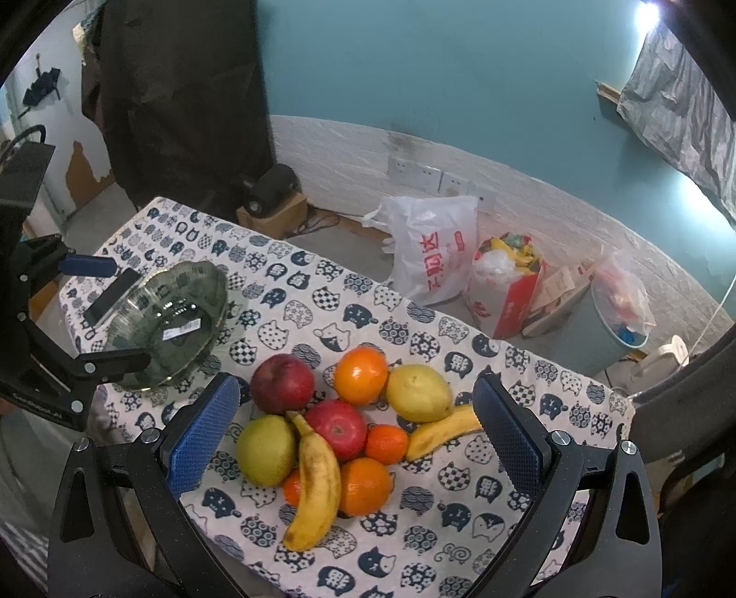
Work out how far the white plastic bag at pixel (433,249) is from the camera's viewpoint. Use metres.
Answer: 0.742 metres
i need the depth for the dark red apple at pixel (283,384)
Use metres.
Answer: 0.275 metres
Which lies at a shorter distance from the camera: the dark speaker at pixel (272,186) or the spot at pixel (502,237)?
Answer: The spot at pixel (502,237)
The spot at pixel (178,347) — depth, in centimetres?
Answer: 37.1 centimetres
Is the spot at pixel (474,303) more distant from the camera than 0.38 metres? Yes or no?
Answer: Yes
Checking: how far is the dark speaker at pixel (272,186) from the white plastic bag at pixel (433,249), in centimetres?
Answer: 61.5 centimetres
